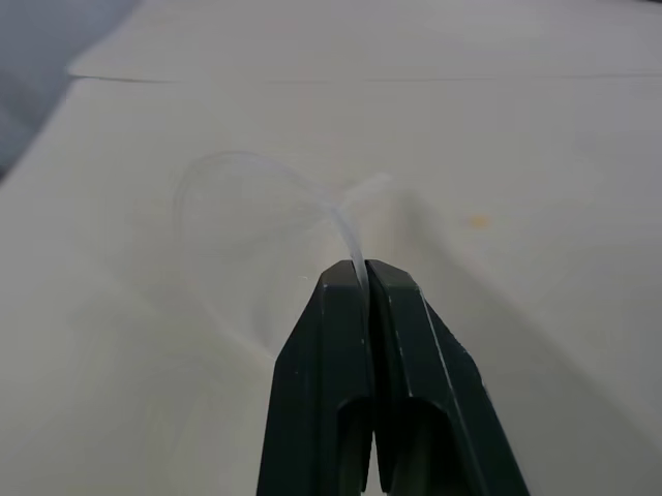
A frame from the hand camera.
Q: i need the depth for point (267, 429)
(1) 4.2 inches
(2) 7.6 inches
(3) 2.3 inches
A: 3
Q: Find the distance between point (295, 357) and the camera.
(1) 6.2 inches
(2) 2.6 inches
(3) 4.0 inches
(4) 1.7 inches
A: 2
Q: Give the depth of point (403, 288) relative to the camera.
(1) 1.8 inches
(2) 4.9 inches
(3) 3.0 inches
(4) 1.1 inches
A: 3
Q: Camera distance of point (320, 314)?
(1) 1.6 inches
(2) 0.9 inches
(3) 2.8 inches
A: 3
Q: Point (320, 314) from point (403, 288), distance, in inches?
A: 0.6 inches
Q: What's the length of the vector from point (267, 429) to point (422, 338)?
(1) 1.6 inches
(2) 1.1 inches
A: 2
